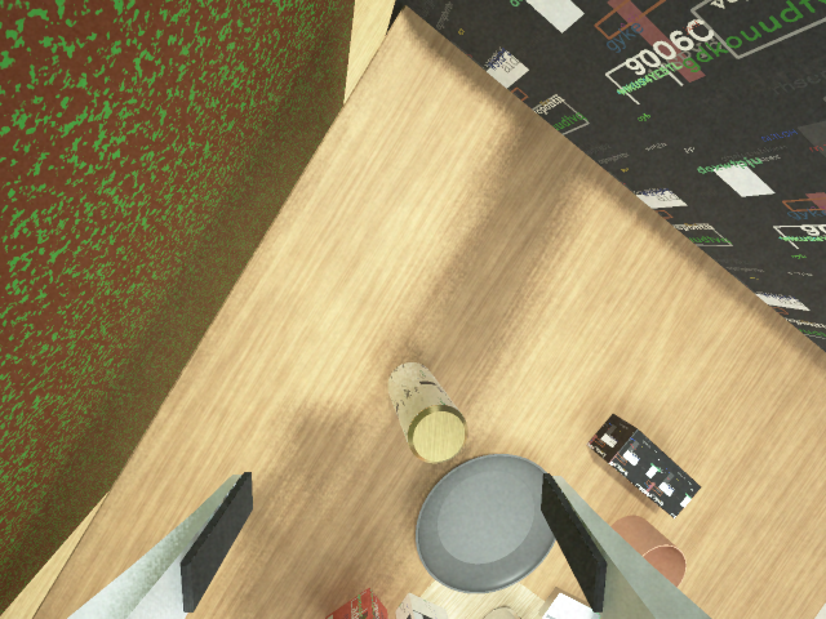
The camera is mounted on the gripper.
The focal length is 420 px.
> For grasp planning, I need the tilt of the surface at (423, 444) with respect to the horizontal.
0°
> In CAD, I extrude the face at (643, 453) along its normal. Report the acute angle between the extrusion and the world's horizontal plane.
90°
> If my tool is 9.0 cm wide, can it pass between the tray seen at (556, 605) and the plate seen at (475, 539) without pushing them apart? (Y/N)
N
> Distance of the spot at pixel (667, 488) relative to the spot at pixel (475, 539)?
24.6 cm
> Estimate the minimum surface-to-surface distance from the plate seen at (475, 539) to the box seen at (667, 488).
6.3 cm
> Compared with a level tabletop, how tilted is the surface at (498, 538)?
0°
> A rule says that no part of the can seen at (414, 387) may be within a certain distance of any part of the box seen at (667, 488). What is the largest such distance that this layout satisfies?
22.4 cm
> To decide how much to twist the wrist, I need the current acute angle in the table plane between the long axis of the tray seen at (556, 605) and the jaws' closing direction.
33°
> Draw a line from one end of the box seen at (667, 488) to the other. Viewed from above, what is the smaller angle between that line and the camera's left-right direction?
41°
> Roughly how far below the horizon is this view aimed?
75°
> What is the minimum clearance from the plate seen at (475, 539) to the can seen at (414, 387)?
8.6 cm
